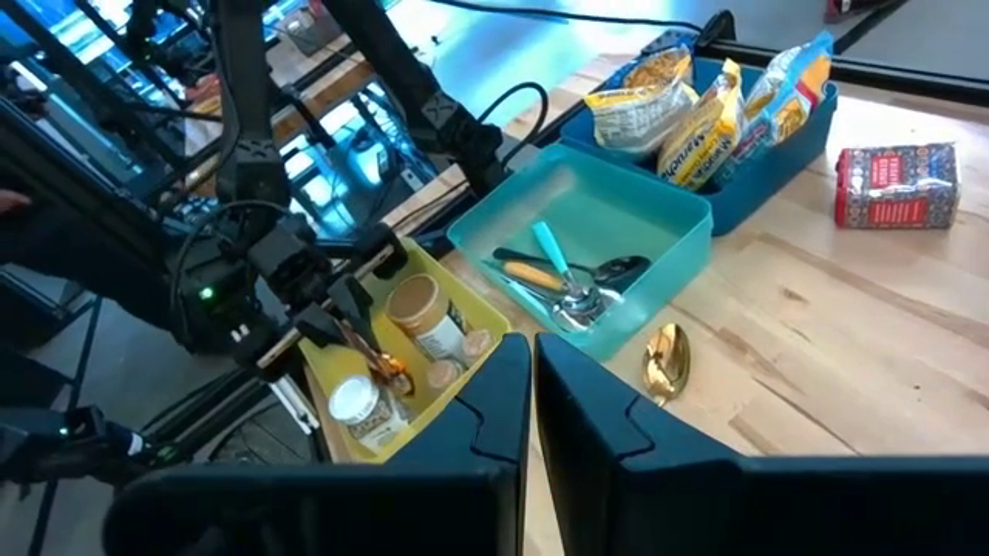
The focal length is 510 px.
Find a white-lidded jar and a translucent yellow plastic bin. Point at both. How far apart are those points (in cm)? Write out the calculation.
White-lidded jar: at (368, 411), depth ≈ 43.2 cm
Translucent yellow plastic bin: at (334, 362), depth ≈ 60.3 cm
Difference across the image ≈ 8.3 cm
Depth difference = 60.3 - 43.2 = 17.1 cm
Total distance = √(difference across the image² + depth difference²) = √(8.3² + 17.1²) = 19.0 cm
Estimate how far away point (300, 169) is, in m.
2.779
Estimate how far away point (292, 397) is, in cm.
59.1
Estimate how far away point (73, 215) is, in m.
0.472
